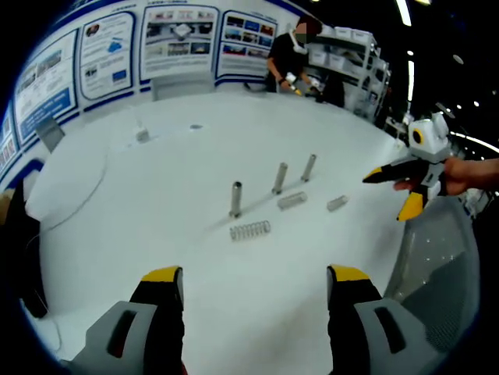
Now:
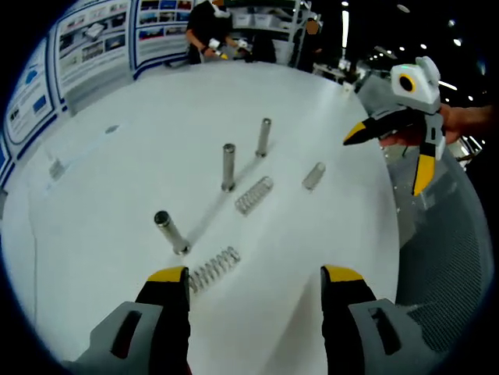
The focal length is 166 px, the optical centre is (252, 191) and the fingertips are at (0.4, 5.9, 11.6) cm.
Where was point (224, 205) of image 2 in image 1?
[271, 200]
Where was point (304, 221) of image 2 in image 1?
[319, 227]
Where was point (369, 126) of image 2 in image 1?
[385, 170]
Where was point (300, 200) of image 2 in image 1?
[322, 216]
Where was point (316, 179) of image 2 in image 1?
[336, 206]
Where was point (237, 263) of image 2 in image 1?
[267, 234]
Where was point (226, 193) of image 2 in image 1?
[274, 194]
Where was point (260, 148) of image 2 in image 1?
[305, 174]
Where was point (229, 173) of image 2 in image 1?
[279, 182]
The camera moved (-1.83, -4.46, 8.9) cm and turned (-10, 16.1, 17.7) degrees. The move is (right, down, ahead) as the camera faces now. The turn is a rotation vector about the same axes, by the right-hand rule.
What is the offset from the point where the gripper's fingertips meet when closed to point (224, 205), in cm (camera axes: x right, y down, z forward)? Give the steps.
Same point in image 1: (271, 200)
Lens distortion: small
With the camera's turn undone = (271, 200) rotated by (10, -16.1, -17.7) degrees = (222, 172)
Disparity in y = 172 − 205 = -33 px
Pixels from centre = 172 − 191 = -19 px
Depth = (focal length × move down − pixels from centre × move ahead) ÷ disparity = (166 × (-4.46) − (-19) × 8.9) ÷ (-33) = (-740.36 − (-169.1)) ÷ (-33) = -571.26 ÷ (-33) = 17.3 cm
Right of the camera = (x − centre x) × depth ÷ focal length = (224 − 252) × 17.3 ÷ 166 = -2.9 cm
Down from the camera = (y − centre y) × depth ÷ focal length = (205 − 191) × 17.3 ÷ 166 = 1.5 cm
From the fingertips = (right, down, depth) − fingertips = (-2.9, 1.5, 17.3) − (0.4, 5.9, 11.6) = (-3.3, -4.4, 5.7) cm
Is that point where the fingertips would close? no
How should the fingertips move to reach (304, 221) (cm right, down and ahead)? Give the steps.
Same point in image 1: (319, 227)
Lens distortion: small
With the camera's turn undone = (319, 227) rotated by (10, -16.1, -17.7) degrees = (272, 183)
Disparity in y = 183 − 221 = -38 px
Pixels from centre = 183 − 191 = -8 px
Depth = (focal length × move down − pixels from centre × move ahead) ÷ disparity = (166 × (-4.46) − (-8) × 8.9) ÷ (-38) = (-740.36 − (-71.2)) ÷ (-38) = -669.16 ÷ (-38) = 17.6 cm
Right of the camera ≈ 5.8 cm
Down from the camera ≈ 3.4 cm
From the fingertips = (right, down, depth) − fingertips = (5.8, 3.4, 17.6) − (0.4, 5.9, 11.6) = (5.4, -2.5, 6.0) cm
Is that point where the fingertips would close? no
